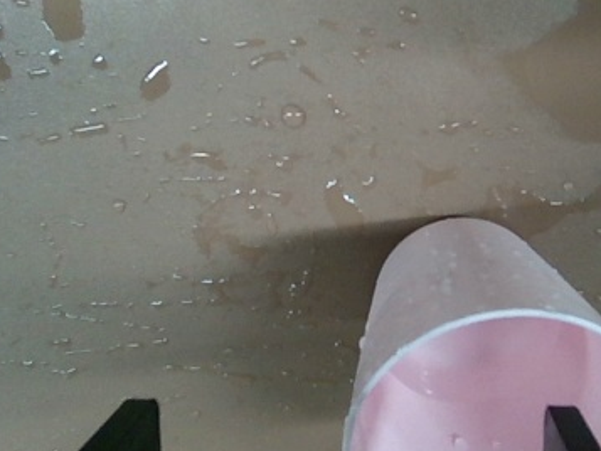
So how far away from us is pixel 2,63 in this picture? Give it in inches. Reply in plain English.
Along the camera's viewing axis, pixel 2,63 is 8.3 inches out.
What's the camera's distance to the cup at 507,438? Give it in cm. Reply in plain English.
The camera sees the cup at 507,438 at a depth of 19.5 centimeters.
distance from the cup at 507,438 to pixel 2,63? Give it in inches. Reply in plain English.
Going straight from the cup at 507,438 to pixel 2,63 covers 7.6 inches.
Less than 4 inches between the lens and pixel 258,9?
no
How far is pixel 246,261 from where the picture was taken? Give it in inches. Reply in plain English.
The range from the camera to pixel 246,261 is 9.0 inches.
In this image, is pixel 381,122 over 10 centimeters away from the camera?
yes
